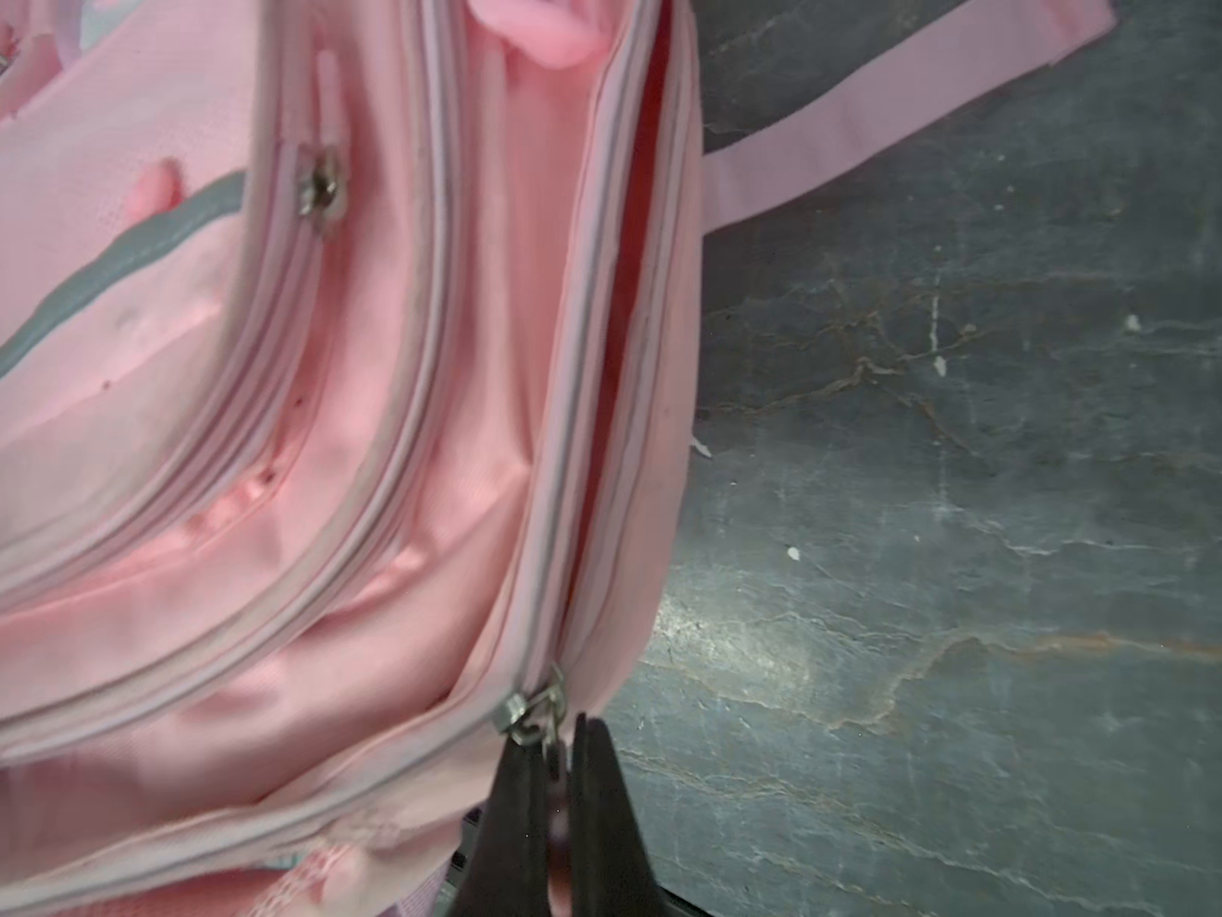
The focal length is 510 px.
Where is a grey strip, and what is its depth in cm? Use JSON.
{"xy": [156, 237], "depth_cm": 9.5}
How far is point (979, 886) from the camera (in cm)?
18.3
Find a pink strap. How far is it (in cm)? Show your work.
Pixel: (991, 40)
Edge pixels: (876, 59), (914, 131)
Size in the image = √((914 - 876)² + (131 - 59)²) = 81 px
True size ≈ 2.6 cm
Depth = focal length · true size / size in the image = 510 · 2.6 / 81 = 16.4 cm
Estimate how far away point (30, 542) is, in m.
0.090
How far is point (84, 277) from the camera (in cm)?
10.5
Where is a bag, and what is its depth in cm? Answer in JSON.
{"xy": [268, 284], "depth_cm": 8.0}
